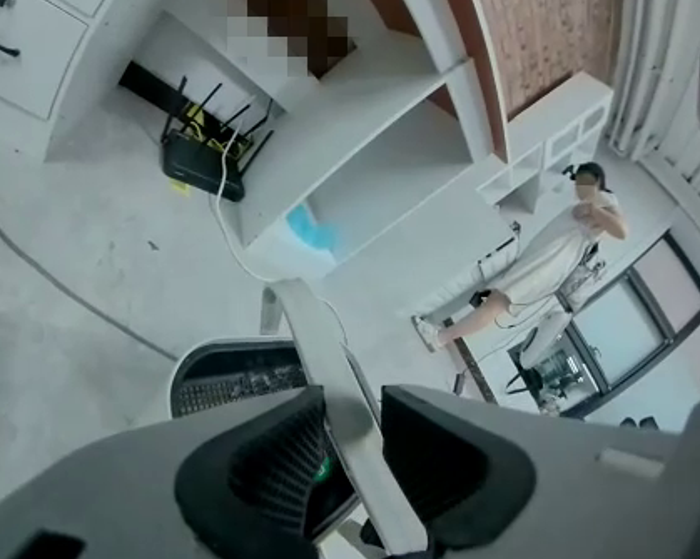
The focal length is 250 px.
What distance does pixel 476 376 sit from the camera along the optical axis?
216.6cm

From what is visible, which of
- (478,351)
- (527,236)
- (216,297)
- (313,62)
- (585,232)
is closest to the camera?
(216,297)

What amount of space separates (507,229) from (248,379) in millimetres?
1306

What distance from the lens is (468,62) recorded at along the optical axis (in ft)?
1.28

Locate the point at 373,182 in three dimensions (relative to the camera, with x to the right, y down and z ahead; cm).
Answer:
(8.5, -35.3, 86.9)

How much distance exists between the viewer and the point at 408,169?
79.6 centimetres

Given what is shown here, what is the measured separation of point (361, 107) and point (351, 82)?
0.15 m

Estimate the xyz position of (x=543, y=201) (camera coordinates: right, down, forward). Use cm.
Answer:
(173.3, -68.2, 184.5)

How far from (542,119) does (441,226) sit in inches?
36.26

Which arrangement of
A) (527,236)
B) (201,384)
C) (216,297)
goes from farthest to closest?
1. (527,236)
2. (216,297)
3. (201,384)

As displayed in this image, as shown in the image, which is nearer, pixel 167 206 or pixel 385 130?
pixel 167 206

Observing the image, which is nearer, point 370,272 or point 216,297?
point 216,297

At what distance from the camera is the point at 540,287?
4.236 ft

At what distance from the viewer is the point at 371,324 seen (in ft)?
3.50

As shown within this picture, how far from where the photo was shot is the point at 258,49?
1.788 feet

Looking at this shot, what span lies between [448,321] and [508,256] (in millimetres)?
1317

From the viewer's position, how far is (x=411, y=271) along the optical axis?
4.517 feet

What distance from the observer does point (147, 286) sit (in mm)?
383

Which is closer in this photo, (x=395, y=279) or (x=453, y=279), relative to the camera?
(x=453, y=279)

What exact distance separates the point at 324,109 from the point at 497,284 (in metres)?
1.37

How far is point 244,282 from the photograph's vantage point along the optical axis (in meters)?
0.60

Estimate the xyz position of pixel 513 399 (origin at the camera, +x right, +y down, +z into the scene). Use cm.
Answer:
(149.0, 112.4, 195.8)

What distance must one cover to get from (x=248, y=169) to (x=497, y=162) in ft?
4.25
